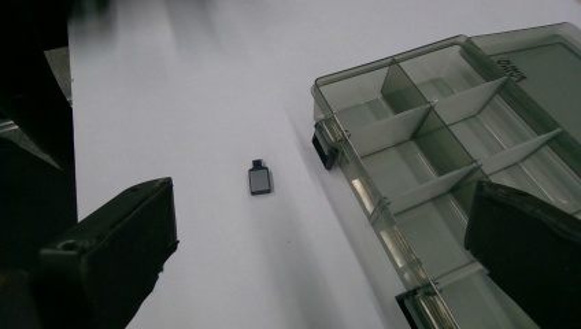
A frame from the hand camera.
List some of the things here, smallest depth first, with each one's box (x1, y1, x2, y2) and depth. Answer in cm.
- black USB adapter: [248, 159, 271, 195], 21.1 cm
- clear plastic compartment box: [311, 23, 581, 328], 22.2 cm

